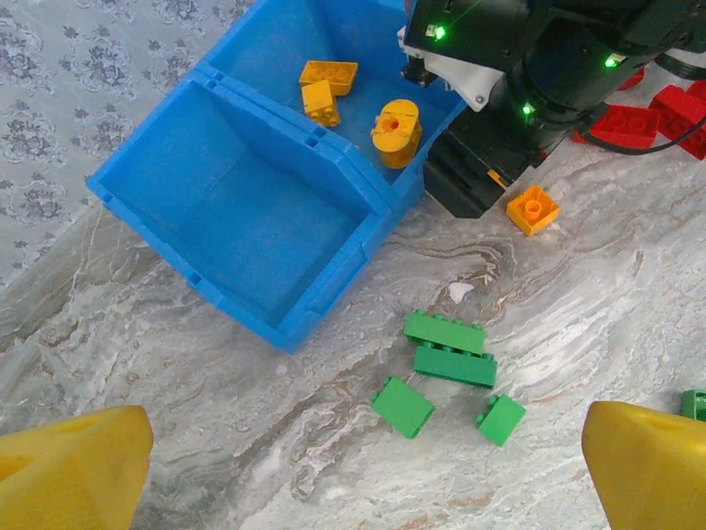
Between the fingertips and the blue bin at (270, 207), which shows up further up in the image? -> In the image, the blue bin at (270, 207) appears further up.
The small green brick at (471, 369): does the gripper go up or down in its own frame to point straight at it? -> Move down.
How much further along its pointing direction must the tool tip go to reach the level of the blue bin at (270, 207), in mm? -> I'd say 385 millimetres.
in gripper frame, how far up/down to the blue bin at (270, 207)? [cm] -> The up/down offset of the blue bin at (270, 207) from the tool axis, in the tool frame, is 7.5 centimetres down.
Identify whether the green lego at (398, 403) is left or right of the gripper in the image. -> The answer is right.
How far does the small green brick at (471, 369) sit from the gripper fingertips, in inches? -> About 10.2 inches.
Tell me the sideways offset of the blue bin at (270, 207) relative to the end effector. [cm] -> It comes to 10.1 centimetres left.
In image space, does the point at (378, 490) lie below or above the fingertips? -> In the photo, the point at (378, 490) is below the fingertips.
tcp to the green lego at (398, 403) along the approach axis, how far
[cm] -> Roughly 19.0 centimetres ahead of the tips.
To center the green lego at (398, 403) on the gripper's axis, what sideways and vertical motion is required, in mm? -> Move the gripper 28 millimetres right and 171 millimetres down.
